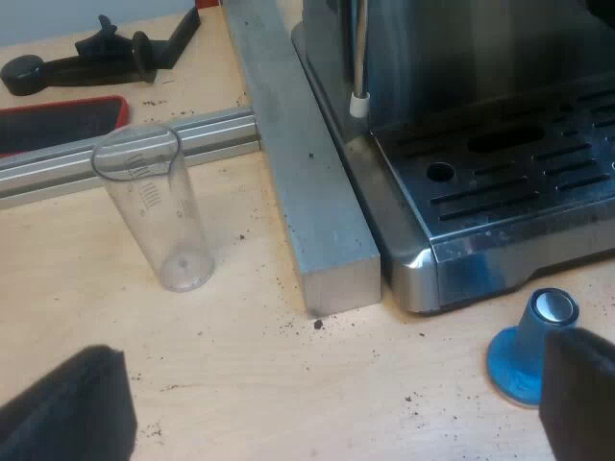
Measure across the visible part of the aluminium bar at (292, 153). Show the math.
Actual size ≈ 5.0 cm
Edges: (267, 160), (333, 142)
Apparent size = √((333 − 267)² + (160 − 142)²) = 68 px
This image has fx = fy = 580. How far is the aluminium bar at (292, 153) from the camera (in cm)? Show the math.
Distance from the camera = focal length × actual size / apparent size = 580 × 5.0 / 68 = 42.6 cm
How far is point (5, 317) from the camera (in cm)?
41.7
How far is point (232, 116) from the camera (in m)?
0.499
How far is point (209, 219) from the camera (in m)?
0.464
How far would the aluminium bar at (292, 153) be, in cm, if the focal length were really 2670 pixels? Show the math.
Distance from the camera = focal length × actual size / apparent size = 2670 × 5.0 / 68 = 196.3 cm
